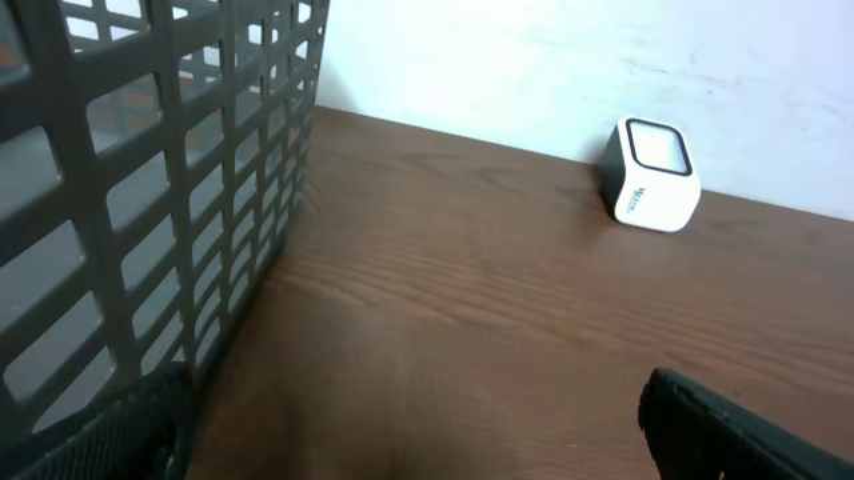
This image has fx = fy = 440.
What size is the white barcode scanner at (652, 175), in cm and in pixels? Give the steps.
Physical size ≈ 11.8 cm
Endpoints: (601, 163), (700, 186)
Size in the image = √((700 − 601)² + (186 − 163)²) = 102 px
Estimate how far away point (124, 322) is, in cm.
12.7
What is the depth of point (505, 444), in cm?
25.7
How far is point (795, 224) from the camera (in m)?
0.58
